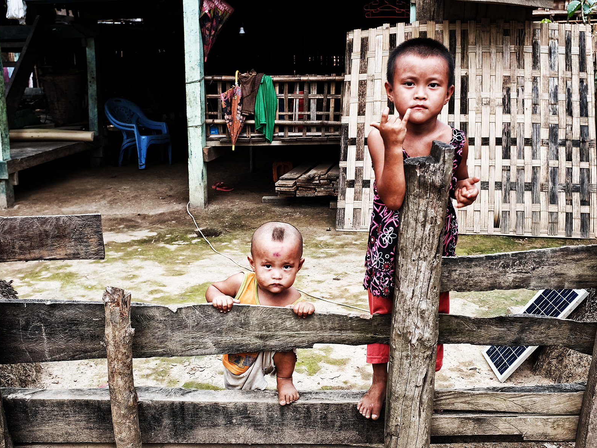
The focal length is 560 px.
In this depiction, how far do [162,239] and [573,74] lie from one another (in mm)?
4883

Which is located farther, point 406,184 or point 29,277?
point 29,277

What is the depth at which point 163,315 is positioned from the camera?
2.14 metres

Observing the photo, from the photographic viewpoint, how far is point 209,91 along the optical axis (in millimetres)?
10485

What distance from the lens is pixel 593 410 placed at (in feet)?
7.04

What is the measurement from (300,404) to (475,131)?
4.66 meters

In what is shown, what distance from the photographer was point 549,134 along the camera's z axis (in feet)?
20.2

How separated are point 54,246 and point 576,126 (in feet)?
19.0

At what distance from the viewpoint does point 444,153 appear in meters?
1.83

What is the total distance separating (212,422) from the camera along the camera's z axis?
2.30m

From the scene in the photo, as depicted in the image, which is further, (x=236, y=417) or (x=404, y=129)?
(x=236, y=417)

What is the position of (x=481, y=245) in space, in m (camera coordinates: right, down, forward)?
(1.93, 0.22, 5.90)

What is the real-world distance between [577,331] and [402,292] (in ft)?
2.43

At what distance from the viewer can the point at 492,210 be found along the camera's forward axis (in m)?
6.18

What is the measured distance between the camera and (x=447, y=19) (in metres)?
6.16

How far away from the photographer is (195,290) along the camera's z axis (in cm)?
471

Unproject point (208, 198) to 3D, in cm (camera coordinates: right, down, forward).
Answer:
(-127, -36, 794)

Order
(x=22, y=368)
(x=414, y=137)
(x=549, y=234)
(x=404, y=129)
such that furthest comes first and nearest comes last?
1. (x=549, y=234)
2. (x=22, y=368)
3. (x=414, y=137)
4. (x=404, y=129)

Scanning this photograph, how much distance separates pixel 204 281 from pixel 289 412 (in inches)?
108

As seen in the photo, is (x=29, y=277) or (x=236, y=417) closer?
(x=236, y=417)

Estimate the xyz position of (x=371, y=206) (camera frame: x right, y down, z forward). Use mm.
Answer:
(837, -195, 6414)

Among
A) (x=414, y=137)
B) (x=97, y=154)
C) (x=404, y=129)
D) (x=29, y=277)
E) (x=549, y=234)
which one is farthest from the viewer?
(x=97, y=154)

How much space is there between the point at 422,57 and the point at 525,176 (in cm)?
456
